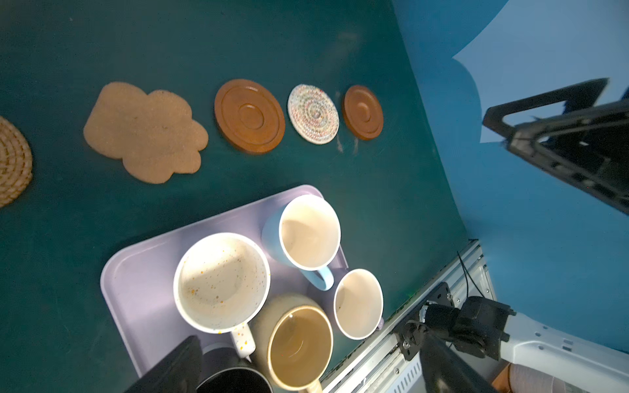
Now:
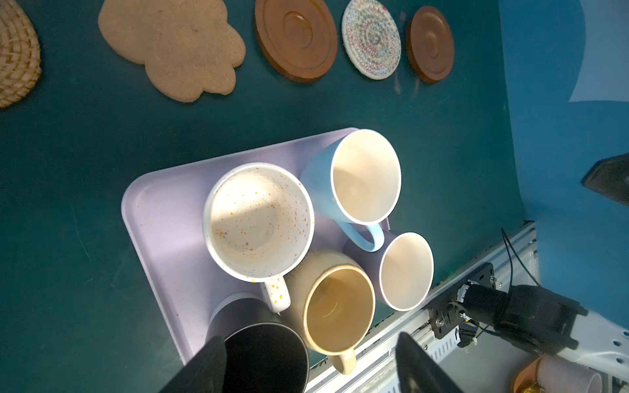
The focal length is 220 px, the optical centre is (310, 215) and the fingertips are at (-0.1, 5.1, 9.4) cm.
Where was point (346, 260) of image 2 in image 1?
[304, 301]
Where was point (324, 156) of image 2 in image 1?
[275, 218]
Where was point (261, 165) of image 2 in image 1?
[219, 234]
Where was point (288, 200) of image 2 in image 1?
[249, 255]
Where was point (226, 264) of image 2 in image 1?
[194, 320]
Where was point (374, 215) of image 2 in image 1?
[320, 260]
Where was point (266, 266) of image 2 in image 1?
[232, 316]
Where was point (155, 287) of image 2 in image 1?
[131, 350]
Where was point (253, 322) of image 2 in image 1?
[221, 368]
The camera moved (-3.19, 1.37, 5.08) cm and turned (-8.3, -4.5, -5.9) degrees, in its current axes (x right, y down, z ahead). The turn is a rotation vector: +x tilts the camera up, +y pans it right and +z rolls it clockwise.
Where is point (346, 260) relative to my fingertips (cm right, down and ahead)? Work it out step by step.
Match in image 1: (304, 301)
Lens distortion: small
Corrected for the turn = (304, 301) rotated by (8.3, 4.5, 5.9) degrees = (314, 266)
Disparity in x = 314 - 346 = -32 px
Pixels from centre = 314 - 310 = 4 px
Depth = (focal length * move right - pixels from centre * move ahead) / disparity = (220 * (-3.19) - 4 * 5.08) / (-32) = (-701.8 - 20.32) / (-32) = -722.12 / (-32) = 22.6 cm
Right of the camera ~ 3.7 cm
Down from the camera ~ 4.3 cm
Offset = (right, down, depth) - fingertips = (3.7, 4.3, 22.6) - (-0.1, 5.1, 9.4) = (3.8, -0.8, 13.2) cm
Between the fingers? no
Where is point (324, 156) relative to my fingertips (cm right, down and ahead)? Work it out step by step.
Match in image 1: (275, 218)
Lens distortion: small
Corrected for the turn = (275, 218) rotated by (8.3, 4.5, 5.9) degrees = (294, 183)
Disparity in x = 294 - 324 = -30 px
Pixels from centre = 294 - 310 = -16 px
Depth = (focal length * move right - pixels from centre * move ahead) / disparity = (220 * (-3.19) - (-16) * 5.08) / (-30) = (-701.8 - (-81.28)) / (-30) = -620.52 / (-30) = 20.7 cm
Right of the camera ~ 1.4 cm
Down from the camera ~ -5.2 cm
Offset = (right, down, depth) - fingertips = (1.4, -5.2, 20.7) - (-0.1, 5.1, 9.4) = (1.5, -10.3, 11.3) cm
Between the fingers? no
